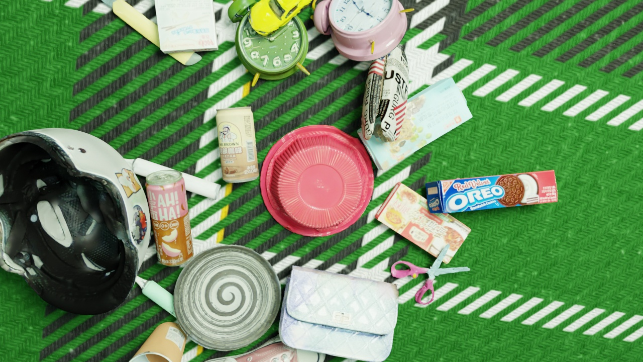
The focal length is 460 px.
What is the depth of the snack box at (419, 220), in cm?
79.6
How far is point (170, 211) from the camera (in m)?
0.70
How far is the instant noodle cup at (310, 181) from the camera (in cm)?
75.2
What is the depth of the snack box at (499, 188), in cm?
76.8
